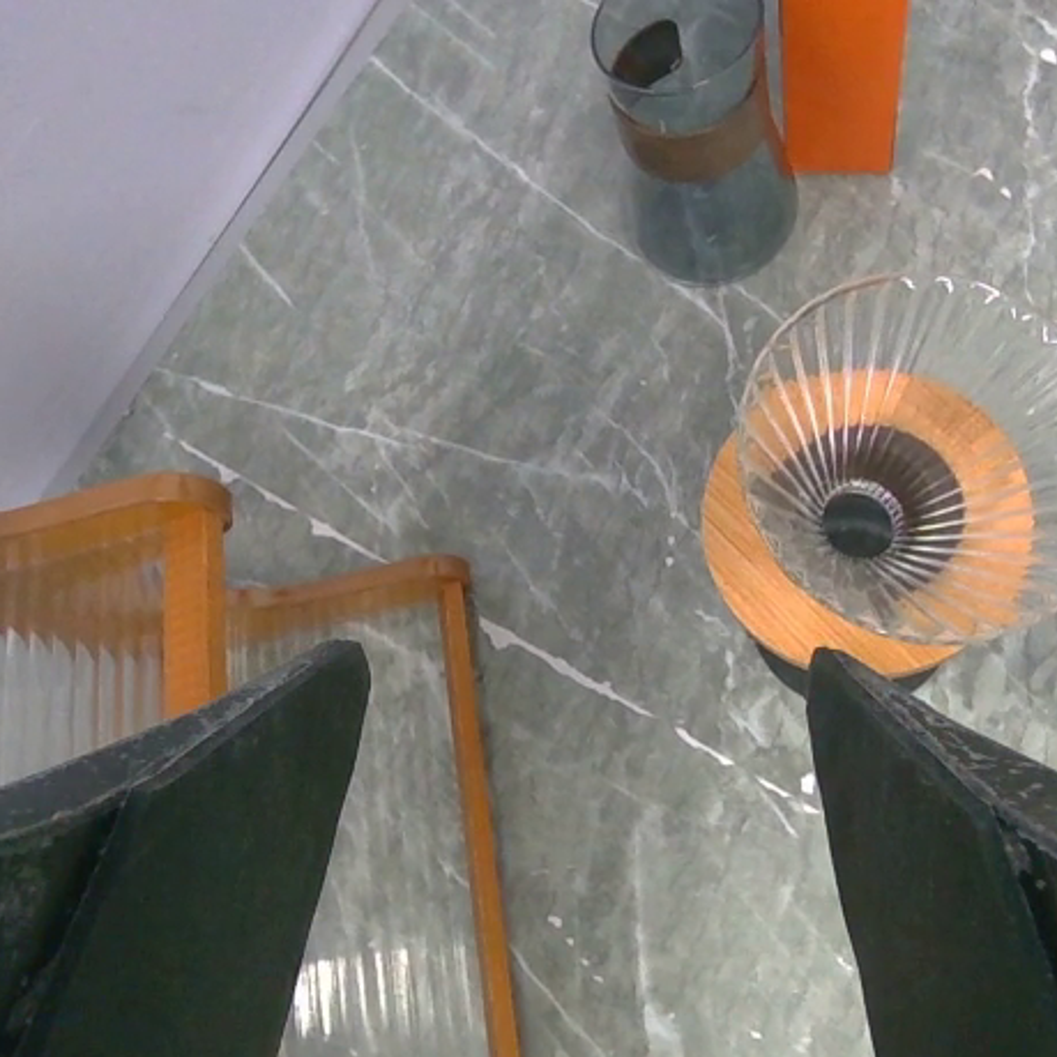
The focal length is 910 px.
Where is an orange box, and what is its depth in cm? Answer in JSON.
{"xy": [839, 44], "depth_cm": 39.6}
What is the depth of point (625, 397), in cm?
47.0
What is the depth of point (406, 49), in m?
0.572
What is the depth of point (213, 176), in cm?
56.3
